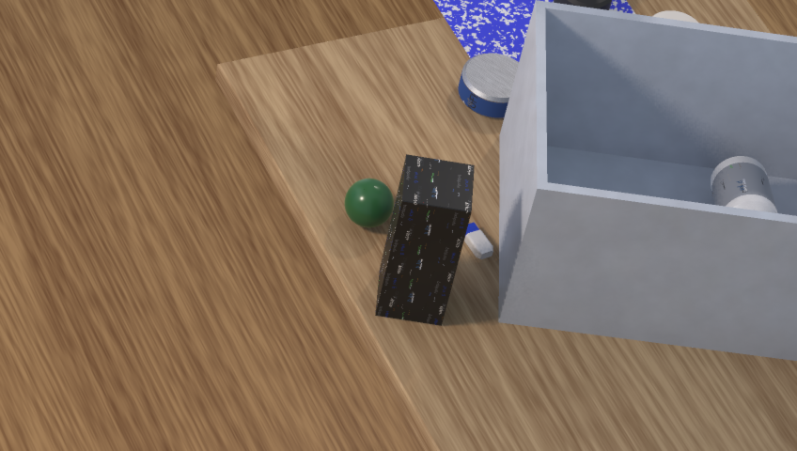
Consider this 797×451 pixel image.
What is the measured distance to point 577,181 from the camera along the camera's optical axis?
10.543ft

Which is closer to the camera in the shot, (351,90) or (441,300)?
(441,300)

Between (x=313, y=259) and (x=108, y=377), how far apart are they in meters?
0.38

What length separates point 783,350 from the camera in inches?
120.72

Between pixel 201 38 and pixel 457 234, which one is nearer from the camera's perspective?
pixel 457 234

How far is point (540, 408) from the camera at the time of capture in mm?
2969

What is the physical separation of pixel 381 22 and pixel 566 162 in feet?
3.66

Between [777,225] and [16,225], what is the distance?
135.8cm

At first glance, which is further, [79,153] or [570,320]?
[79,153]

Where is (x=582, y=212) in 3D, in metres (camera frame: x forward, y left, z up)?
(2.912, -0.197, 0.014)

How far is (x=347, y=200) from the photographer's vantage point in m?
3.09

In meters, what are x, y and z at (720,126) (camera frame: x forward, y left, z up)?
(3.214, -0.382, 0.118)

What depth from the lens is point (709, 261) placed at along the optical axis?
296.2cm

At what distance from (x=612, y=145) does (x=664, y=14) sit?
167 mm

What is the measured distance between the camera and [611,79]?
3.16m

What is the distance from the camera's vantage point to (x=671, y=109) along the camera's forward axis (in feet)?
10.49

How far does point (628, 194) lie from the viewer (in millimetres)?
2902
